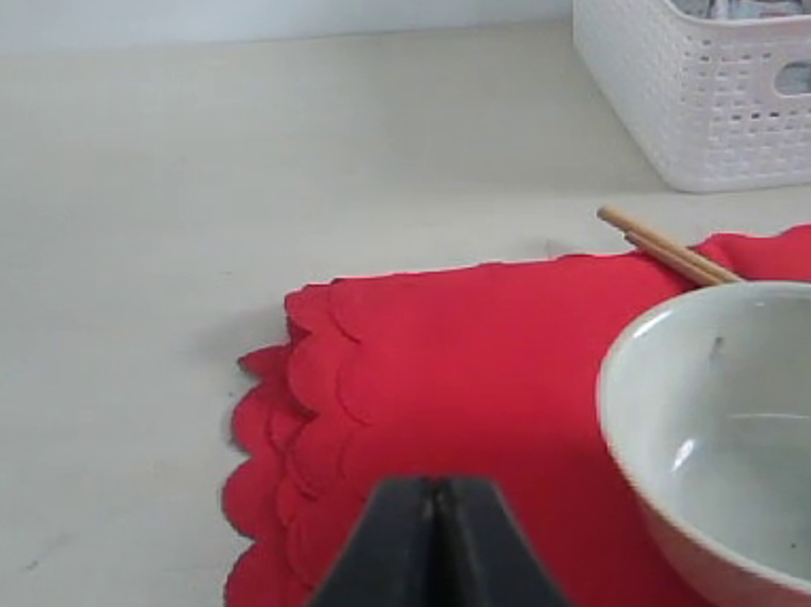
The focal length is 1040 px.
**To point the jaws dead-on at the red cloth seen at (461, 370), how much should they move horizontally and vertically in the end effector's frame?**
0.4 inches to the right / 3.9 inches down

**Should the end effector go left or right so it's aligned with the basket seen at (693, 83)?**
Right

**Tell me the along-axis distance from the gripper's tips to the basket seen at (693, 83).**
Roughly 14.4 inches

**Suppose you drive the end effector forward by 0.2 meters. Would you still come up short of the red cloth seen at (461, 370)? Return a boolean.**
True

